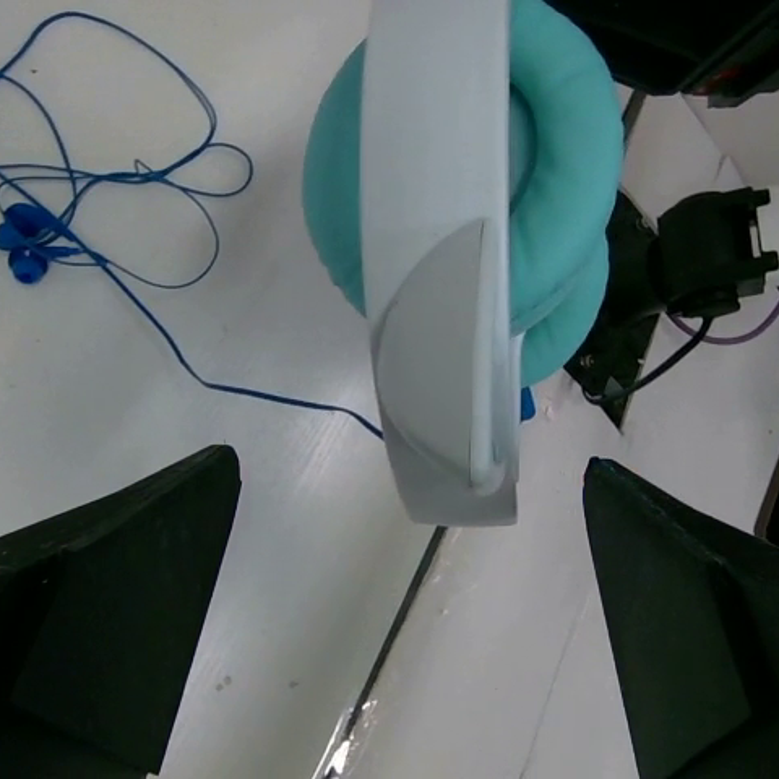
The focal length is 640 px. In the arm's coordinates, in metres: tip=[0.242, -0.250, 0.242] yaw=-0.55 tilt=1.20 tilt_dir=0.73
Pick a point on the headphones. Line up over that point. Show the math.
Headphones: at (565, 109)
Going straight down, the gripper lands at: (407, 466)
Gap right in the picture ≈ 0.015 m
Gap up in the picture ≈ 0.079 m
Picture right, in the arm's axes = (cos(yaw), sin(yaw)) = (cos(-0.55), sin(-0.55)) = (0.853, -0.523)
Picture up, in the arm's axes = (-sin(yaw), cos(yaw)) = (0.523, 0.853)
Move = gap right × picture right + gap up × picture up = 0.015 × (0.853, -0.523) + 0.079 × (0.523, 0.853) = (0.054, 0.060) m
New position = tip + move = (0.242, -0.250) + (0.054, 0.060) = (0.296, -0.190) m
Distance to move = √(0.054² + 0.060²) = 0.081 m
Lined up to begin with (within 0.02 m)? 0.081 ≥ 0.02, so no
